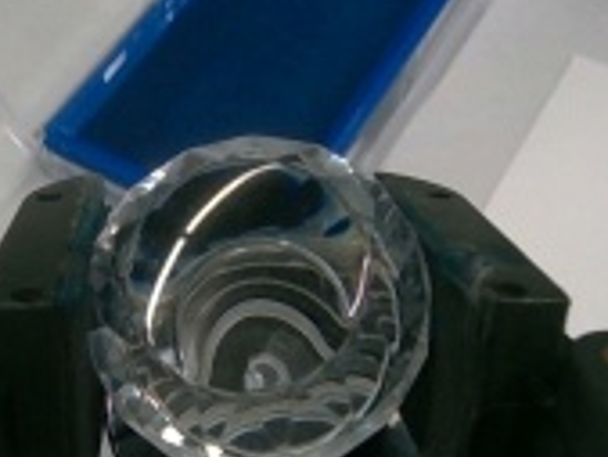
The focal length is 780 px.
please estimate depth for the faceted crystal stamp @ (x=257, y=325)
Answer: 9.7 cm
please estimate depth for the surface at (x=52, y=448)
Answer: 8.1 cm
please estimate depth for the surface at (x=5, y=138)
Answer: 24.9 cm
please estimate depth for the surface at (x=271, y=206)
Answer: 10.0 cm
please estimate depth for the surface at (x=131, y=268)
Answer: 9.5 cm
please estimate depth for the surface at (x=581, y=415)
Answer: 7.8 cm
